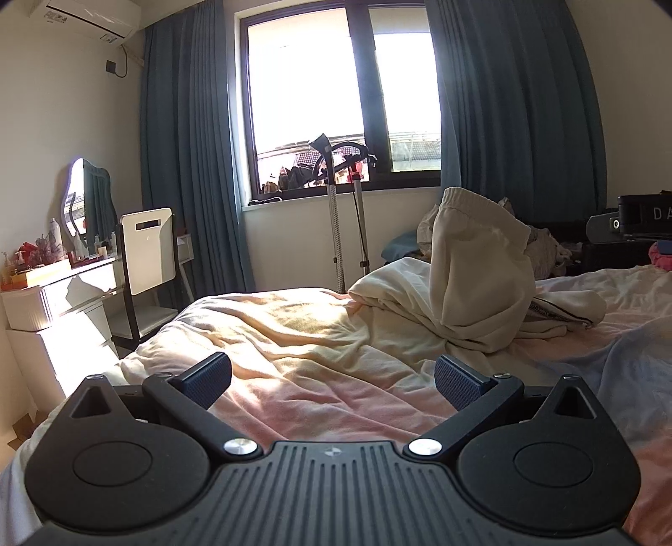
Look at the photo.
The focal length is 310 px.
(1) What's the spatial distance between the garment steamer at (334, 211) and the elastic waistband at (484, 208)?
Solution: Around 3.4 ft
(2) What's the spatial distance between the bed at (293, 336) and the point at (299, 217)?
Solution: Around 4.6 ft
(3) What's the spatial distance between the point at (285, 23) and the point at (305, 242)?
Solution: Around 5.3 ft
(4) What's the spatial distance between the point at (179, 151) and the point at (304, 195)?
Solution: Around 2.8 ft
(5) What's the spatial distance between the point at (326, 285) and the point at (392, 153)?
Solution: Around 3.0 ft
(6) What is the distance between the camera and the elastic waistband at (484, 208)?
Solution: Around 1.5 ft
